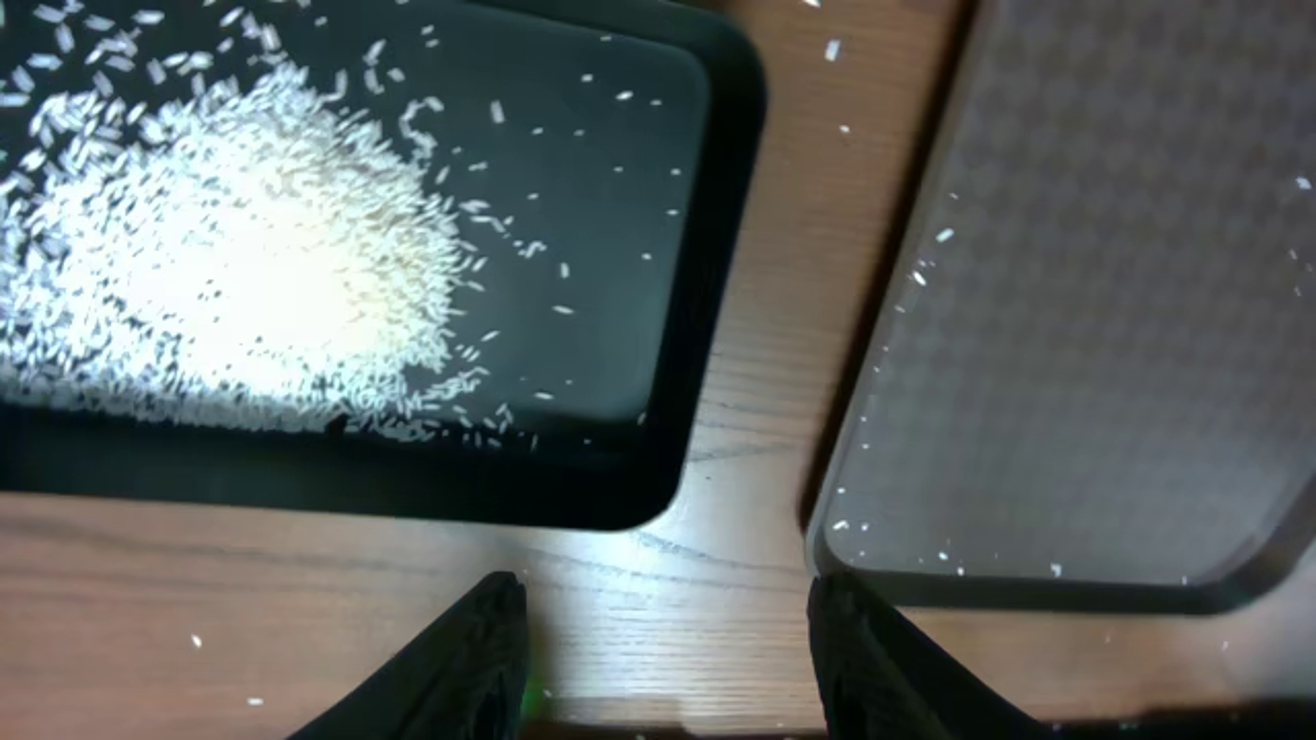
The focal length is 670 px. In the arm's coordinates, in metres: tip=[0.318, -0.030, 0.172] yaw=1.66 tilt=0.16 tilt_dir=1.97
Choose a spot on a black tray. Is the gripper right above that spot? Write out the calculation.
Black tray: pixel (619, 362)
Going straight down, the gripper lands at: (590, 276)
Offset right in the picture: about 0.012 m
Offset up in the picture: about -0.037 m
Picture right, in the arm's axes = (cos(yaw), sin(yaw)) = (cos(1.66), sin(1.66)) = (-0.089, 0.996)
Picture up, in the arm's axes = (-sin(yaw), cos(yaw)) = (-0.996, -0.089)
Move = offset right * picture right + offset up * picture up = 0.012 * (-0.089, 0.996) + (-0.037) * (-0.996, -0.089) = (0.036, 0.015) m
Target = tip + move = (0.318, -0.030) + (0.036, 0.015) = (0.354, -0.015) m
Distance to move = sqrt(0.036^2 + 0.015^2) = 0.039 m
Lined up (within 0.02 m)? 0.039 >= 0.02, so no
